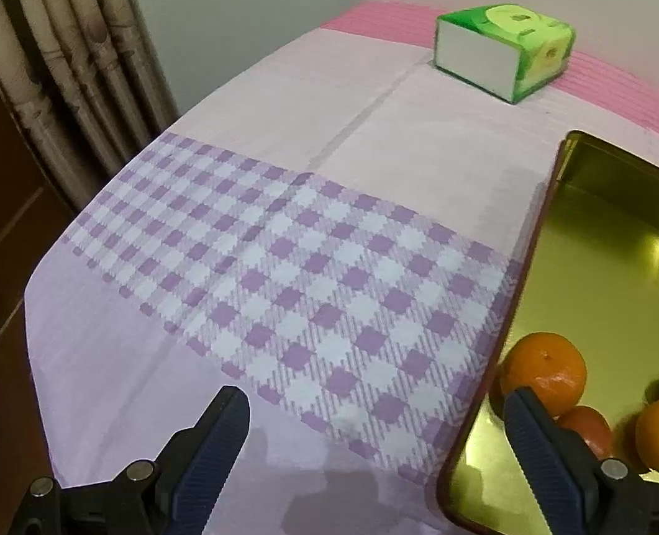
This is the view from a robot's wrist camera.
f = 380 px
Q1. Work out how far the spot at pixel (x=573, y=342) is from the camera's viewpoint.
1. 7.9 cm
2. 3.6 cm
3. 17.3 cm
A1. 3

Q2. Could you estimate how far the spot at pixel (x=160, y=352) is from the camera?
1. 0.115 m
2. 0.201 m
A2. 2

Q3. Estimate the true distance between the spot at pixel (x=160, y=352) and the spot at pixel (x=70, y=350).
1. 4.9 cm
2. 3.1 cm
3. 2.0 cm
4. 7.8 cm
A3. 4

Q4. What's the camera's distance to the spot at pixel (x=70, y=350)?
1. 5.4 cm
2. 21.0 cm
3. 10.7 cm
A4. 2

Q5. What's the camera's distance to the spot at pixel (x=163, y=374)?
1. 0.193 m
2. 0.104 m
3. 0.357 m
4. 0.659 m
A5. 1

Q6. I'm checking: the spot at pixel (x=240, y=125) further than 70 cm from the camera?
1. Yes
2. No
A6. 2

